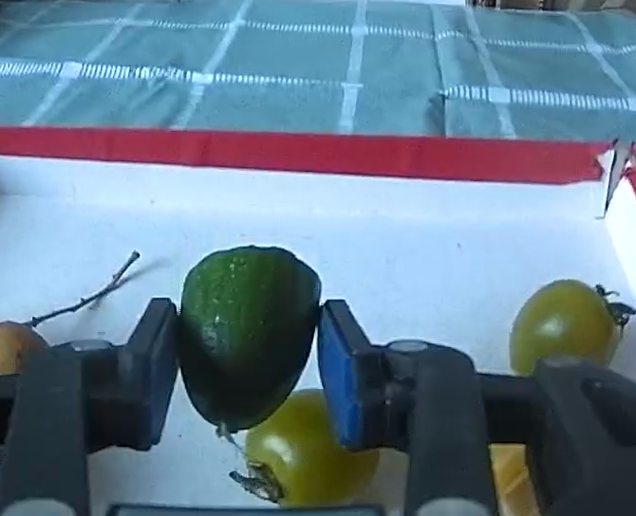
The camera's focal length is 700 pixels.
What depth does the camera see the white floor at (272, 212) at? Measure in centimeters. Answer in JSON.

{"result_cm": 29.7}

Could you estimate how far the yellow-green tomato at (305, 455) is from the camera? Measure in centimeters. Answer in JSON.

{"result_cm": 17.3}

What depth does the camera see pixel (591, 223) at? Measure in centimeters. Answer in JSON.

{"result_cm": 29.1}

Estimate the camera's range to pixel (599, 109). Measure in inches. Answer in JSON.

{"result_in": 15.6}

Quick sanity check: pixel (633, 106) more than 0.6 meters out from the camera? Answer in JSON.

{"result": false}

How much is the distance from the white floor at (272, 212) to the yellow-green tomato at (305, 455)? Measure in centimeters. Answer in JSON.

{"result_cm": 14.3}

